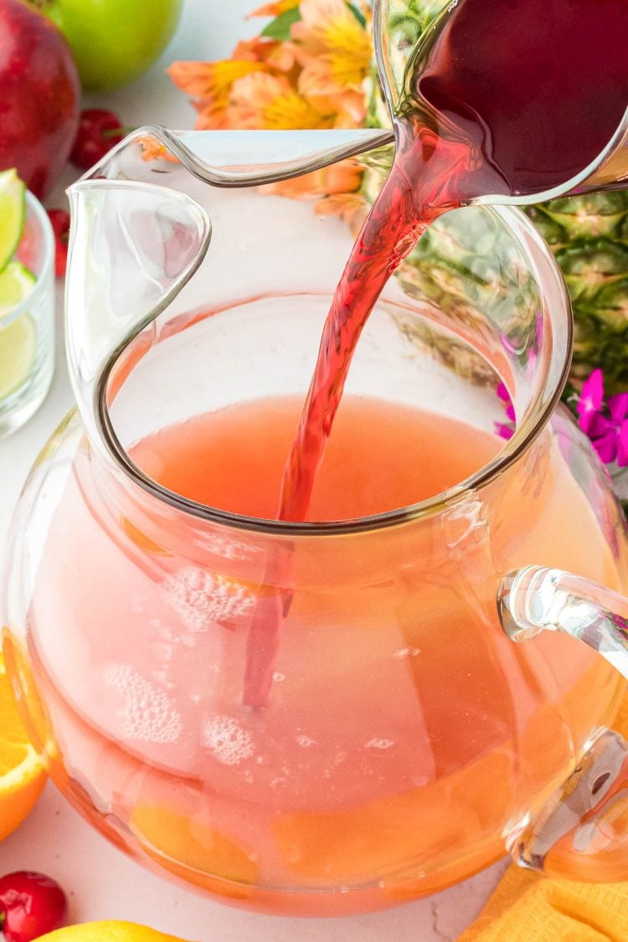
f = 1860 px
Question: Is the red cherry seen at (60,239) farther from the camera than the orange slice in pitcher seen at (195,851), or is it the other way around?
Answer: The red cherry

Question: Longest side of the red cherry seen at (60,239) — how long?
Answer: Approximately 27 mm

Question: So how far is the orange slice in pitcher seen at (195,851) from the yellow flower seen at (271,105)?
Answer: Approximately 328 mm

